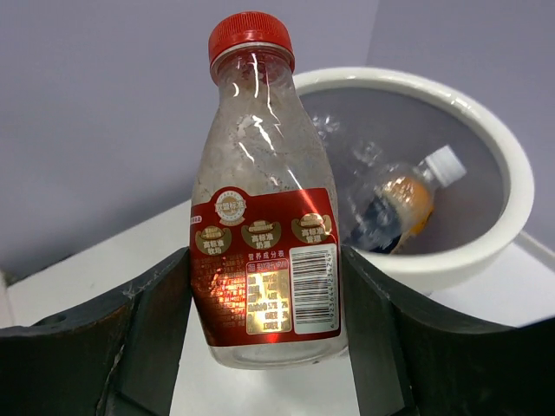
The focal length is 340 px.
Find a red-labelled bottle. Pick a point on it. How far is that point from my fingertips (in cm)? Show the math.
Where the fingertips would meet: at (267, 254), depth ≈ 14.9 cm
Red-labelled bottle: at (260, 173), depth ≈ 13.9 cm
Ahead = object depth − fingertip depth = 13.9 − 14.9 = -1.0 cm
Right of the fingertips ≈ -0.2 cm
Down from the fingertips ≈ -3.4 cm
Distance = √(ahead² + right² + down²) = √((-1.0)² + (-0.2)² + (-3.4)²) = 3.5 cm
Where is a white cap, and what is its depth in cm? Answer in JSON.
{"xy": [446, 165], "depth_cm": 31.4}
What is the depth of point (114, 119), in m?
0.47
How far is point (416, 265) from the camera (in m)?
0.23
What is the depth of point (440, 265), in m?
0.23
